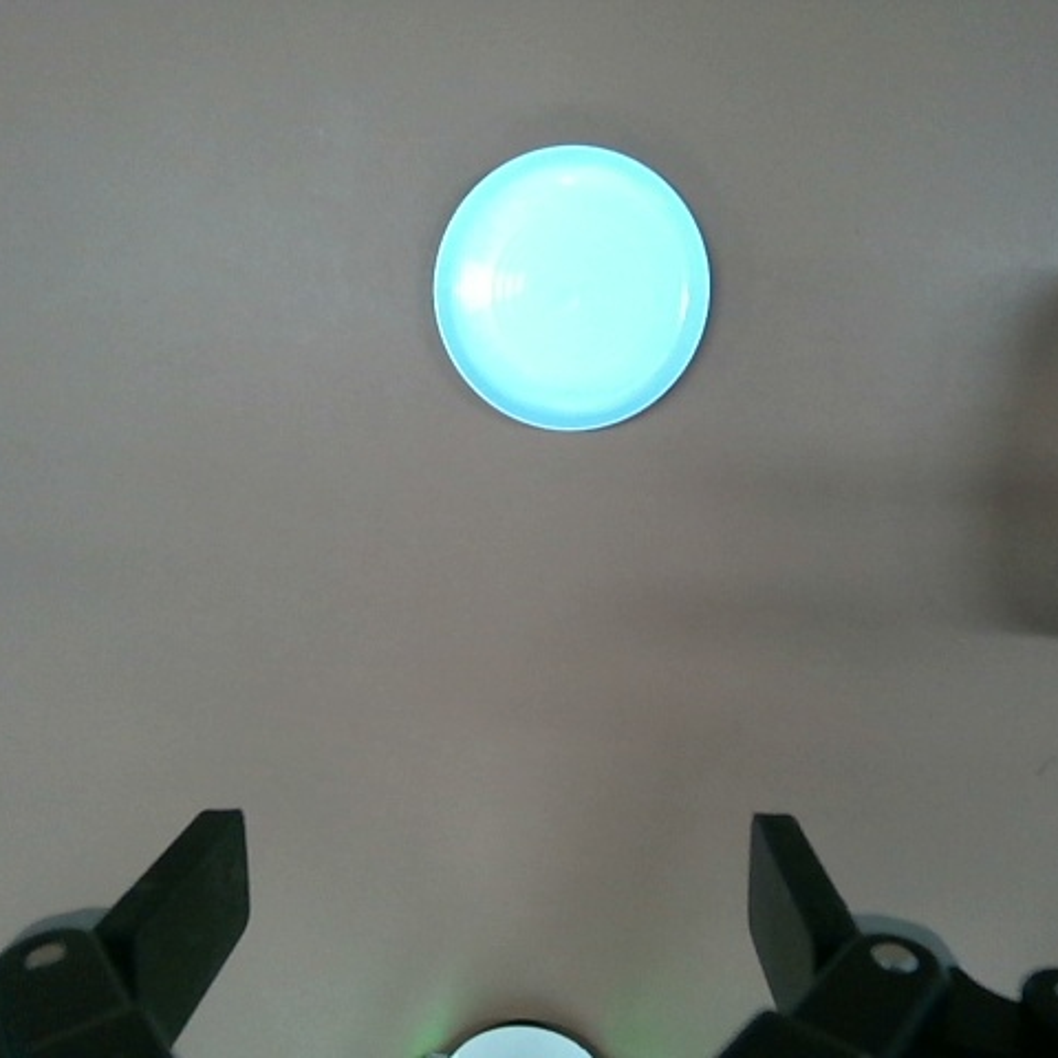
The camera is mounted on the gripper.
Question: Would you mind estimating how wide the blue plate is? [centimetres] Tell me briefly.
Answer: The width of the blue plate is 18.7 centimetres.

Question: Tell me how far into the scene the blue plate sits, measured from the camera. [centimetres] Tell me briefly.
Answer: The distance from the camera to the blue plate is 58.3 centimetres.

